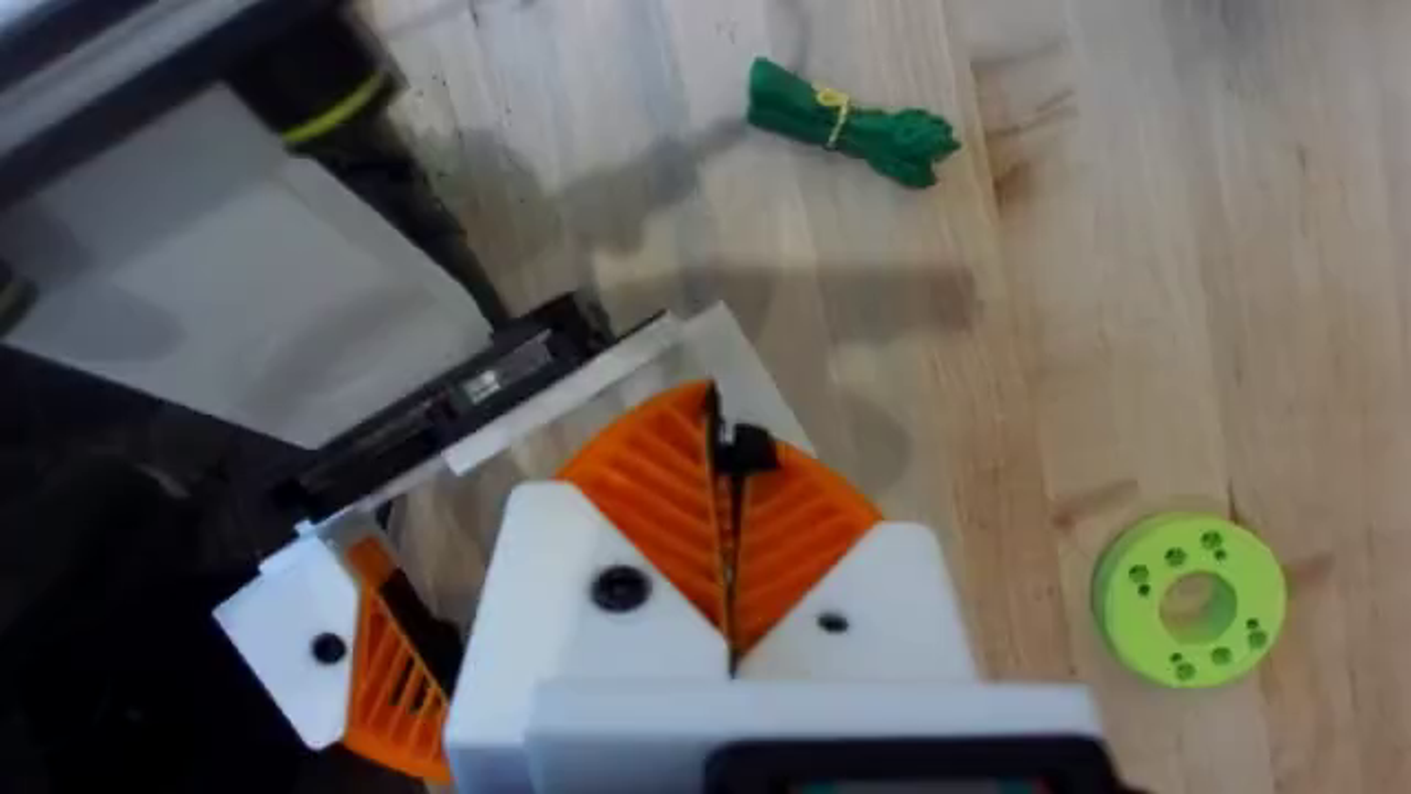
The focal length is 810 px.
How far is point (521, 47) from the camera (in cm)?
38.9
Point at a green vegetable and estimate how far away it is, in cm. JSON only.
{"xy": [849, 124], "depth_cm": 36.8}
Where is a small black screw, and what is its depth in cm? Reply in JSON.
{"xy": [746, 453], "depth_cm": 18.3}
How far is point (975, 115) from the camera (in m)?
0.388
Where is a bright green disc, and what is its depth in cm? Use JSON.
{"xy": [1191, 601], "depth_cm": 41.2}
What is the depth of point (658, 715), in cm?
11.0
